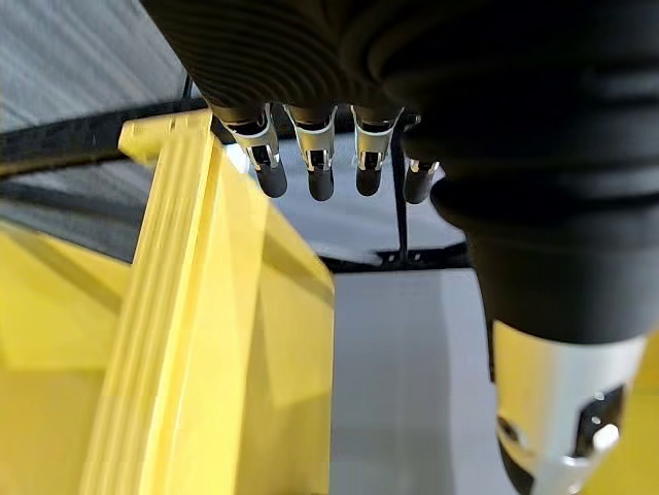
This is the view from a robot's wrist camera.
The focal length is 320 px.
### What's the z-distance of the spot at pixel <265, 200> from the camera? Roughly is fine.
About 12 in

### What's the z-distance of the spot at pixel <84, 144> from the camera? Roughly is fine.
About 10 in

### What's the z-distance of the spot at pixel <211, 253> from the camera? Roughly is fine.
About 8 in

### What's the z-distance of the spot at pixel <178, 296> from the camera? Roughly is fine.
About 7 in

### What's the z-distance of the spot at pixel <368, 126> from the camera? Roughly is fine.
About 5 in

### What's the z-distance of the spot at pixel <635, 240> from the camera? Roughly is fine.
About 2 in

